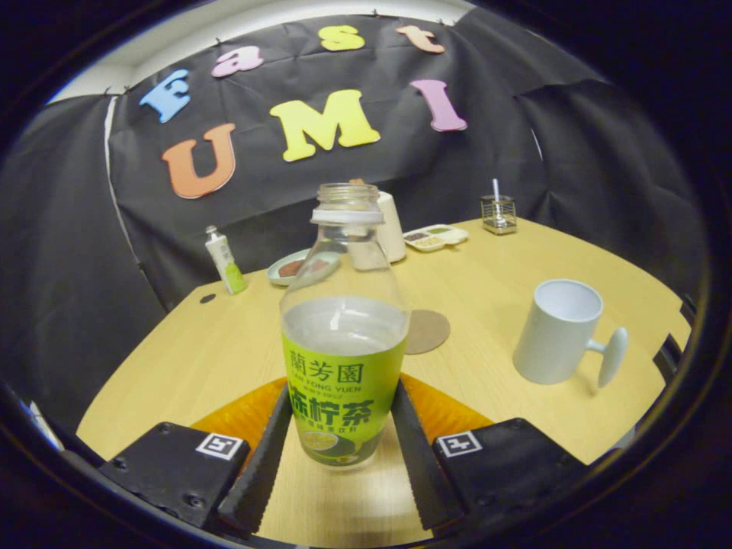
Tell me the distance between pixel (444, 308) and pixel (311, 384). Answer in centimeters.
29.1

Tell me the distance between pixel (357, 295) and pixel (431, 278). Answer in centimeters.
38.2

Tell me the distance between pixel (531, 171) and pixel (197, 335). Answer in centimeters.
131.5

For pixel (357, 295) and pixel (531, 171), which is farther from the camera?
pixel (531, 171)

